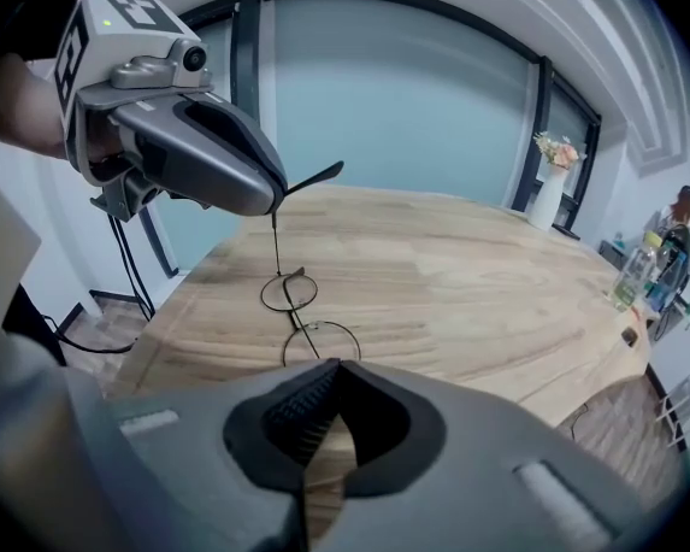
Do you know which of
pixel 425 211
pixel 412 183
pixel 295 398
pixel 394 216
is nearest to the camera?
pixel 295 398

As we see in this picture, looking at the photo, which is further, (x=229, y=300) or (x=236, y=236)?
(x=236, y=236)

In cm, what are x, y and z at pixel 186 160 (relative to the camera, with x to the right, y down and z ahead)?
(-7.5, -5.5, 6.0)

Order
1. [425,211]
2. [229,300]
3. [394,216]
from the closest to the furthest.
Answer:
1. [229,300]
2. [394,216]
3. [425,211]

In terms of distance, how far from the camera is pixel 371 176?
3.139ft

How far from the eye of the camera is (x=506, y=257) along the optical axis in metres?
0.27

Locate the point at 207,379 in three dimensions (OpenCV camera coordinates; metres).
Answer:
(-0.096, 0.073, 0.099)

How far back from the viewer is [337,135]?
0.81 metres

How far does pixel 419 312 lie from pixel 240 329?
0.16 meters

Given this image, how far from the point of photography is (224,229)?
1097 millimetres

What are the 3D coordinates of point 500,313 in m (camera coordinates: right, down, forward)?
(0.171, 0.042, 0.166)

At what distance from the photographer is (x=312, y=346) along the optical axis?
0.13 meters

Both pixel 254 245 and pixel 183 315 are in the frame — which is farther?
pixel 254 245

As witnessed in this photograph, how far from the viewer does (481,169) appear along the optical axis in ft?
3.03

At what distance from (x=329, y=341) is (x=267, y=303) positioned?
7.0 centimetres

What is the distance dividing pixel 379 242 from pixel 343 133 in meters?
0.87

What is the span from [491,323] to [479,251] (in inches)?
6.99

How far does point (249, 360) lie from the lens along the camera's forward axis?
11.6cm

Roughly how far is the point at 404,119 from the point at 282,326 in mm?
1128

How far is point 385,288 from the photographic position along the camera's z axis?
0.19m

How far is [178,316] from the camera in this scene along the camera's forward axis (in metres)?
0.14

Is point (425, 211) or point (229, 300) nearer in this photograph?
point (229, 300)

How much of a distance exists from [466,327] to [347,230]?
0.737 ft
